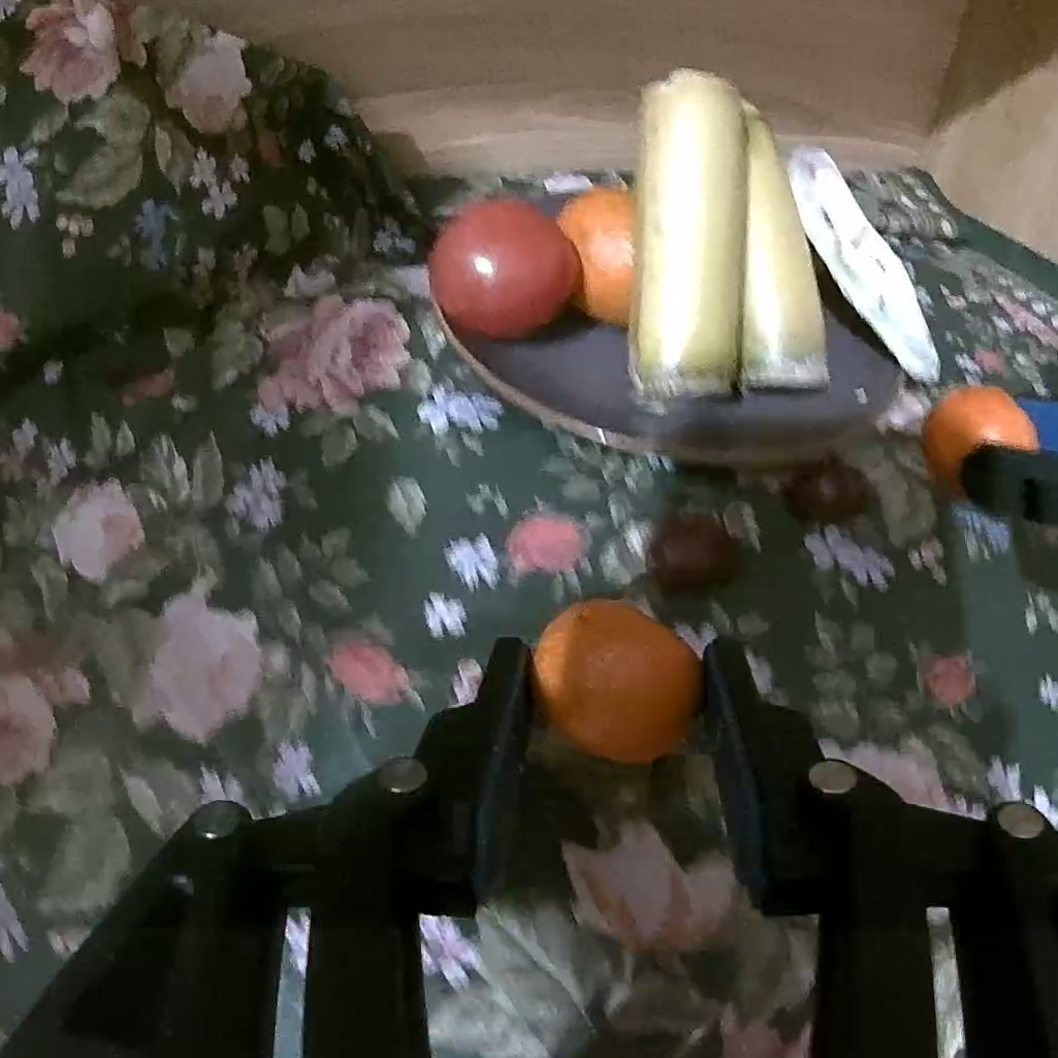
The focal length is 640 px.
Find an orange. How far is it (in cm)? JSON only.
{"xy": [617, 682], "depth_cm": 10.6}
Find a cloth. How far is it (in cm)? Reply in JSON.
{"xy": [104, 450], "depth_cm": 16.9}
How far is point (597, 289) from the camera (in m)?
0.21
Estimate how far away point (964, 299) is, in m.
0.33
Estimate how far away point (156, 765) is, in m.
0.11
